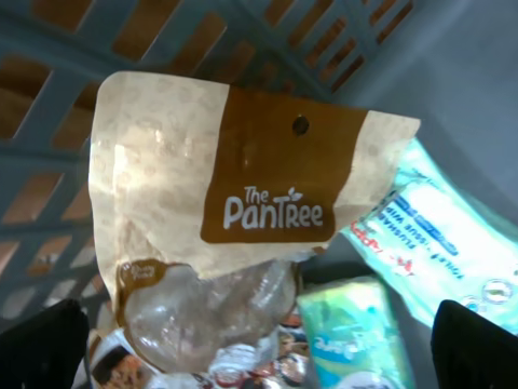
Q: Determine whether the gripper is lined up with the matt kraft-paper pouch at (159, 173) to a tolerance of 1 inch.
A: No
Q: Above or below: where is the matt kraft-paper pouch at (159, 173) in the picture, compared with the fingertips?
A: Above
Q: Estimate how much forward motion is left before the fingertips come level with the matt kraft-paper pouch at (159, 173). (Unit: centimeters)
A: Roughly 5.4 centimeters
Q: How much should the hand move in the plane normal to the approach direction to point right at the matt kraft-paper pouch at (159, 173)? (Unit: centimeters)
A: 3.3 centimeters left, then 2.0 centimeters up
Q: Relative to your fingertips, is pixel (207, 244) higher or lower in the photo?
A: Higher
